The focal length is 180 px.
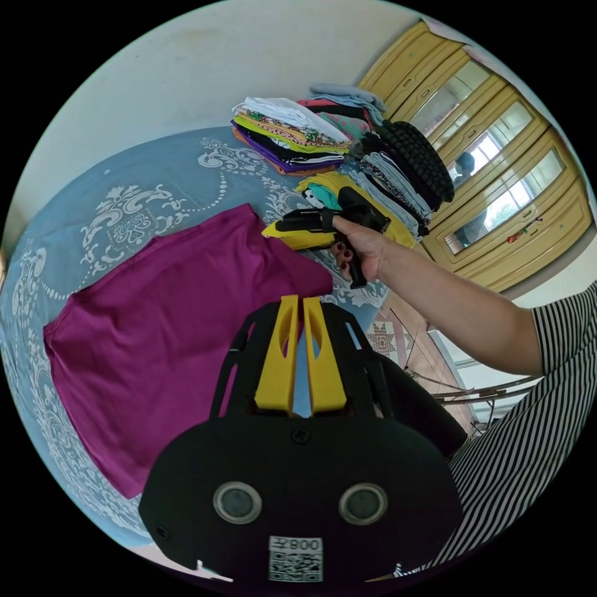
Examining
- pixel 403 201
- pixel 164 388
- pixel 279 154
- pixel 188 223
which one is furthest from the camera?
pixel 403 201

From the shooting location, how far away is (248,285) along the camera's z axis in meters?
0.50

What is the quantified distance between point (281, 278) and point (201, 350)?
0.31m

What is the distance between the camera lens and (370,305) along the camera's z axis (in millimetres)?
667

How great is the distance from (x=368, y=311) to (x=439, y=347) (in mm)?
2518

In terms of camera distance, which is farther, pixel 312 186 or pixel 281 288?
pixel 312 186

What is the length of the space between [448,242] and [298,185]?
6.593ft

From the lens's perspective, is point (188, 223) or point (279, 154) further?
point (279, 154)

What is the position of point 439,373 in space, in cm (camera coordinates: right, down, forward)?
(211.8, 103.7, 206.2)

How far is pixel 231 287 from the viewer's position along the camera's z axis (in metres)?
0.48

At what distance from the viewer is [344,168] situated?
113.7cm

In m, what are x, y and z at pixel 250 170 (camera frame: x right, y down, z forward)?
(-0.263, -0.695, 0.728)

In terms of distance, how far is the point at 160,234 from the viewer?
1.482 ft

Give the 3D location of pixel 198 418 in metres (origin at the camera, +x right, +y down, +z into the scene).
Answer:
(-0.249, 0.271, 0.328)

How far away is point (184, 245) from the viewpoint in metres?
0.45

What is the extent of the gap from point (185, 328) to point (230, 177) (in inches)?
28.17

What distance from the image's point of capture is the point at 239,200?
625mm

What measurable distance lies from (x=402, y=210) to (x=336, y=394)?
4.237 feet

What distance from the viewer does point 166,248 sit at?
1.363 ft

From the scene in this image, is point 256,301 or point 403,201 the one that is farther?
point 403,201

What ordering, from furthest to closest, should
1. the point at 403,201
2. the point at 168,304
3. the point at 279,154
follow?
the point at 403,201
the point at 279,154
the point at 168,304

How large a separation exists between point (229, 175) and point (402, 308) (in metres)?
2.32

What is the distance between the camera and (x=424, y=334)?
2.18m
